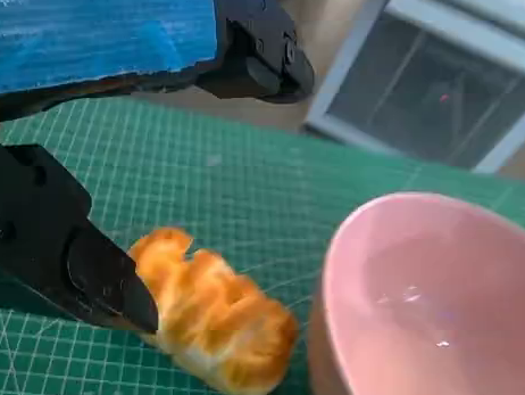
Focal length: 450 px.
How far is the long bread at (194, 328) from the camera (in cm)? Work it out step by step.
Physical span ≈ 6.2 cm
Opposite edges: (172, 360), (237, 272)
Apparent span = √((237 - 172)² + (360 - 272)²) = 109 px
Depth = focal length · physical span / apparent span = 450 · 6.2 / 109 = 25.6 cm
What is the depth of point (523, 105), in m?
1.154
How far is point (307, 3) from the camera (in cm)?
231.7
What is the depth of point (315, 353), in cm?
21.9
